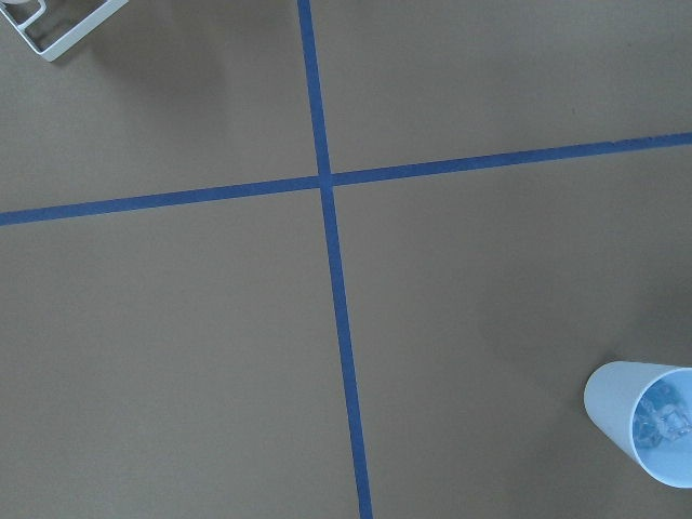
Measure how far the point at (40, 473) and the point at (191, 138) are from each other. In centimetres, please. About 29.0 centimetres
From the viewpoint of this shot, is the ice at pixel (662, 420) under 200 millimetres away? No
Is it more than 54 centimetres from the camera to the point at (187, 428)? No
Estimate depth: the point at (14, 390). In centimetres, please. About 39.6 centimetres
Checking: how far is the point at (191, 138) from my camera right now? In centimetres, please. About 39.9 centimetres
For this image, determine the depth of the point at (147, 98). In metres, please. About 0.398 metres
